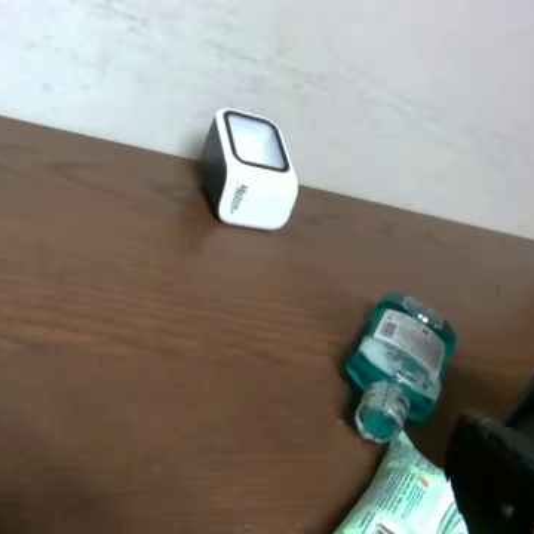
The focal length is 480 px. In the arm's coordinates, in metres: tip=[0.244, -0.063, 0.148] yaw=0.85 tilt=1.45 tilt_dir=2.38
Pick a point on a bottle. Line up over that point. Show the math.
Bottle: pixel (395, 368)
Going straight down, the gripper lands: below the image
Error right in the image ≈ 0.188 m
Error up in the image ≈ 0.197 m
Image right, in the arm's axes = (cos(yaw), sin(yaw)) = (cos(0.85), sin(0.85)) = (0.660, 0.751)
Image up, in the arm's axes = (-sin(yaw), cos(yaw)) = (-0.751, 0.660)
Move = error right × image right + error up × image up = 0.188 × (0.660, 0.751) + 0.197 × (-0.751, 0.660) = (-0.024, 0.271) m
Target = tip + move = (0.244, -0.063) + (-0.024, 0.271) = (0.220, 0.208) m
Distance to move = √((-0.024)² + 0.271²) = 0.272 m
Lined up before the move (within 0.02 m)? 0.272 ≥ 0.02, so no
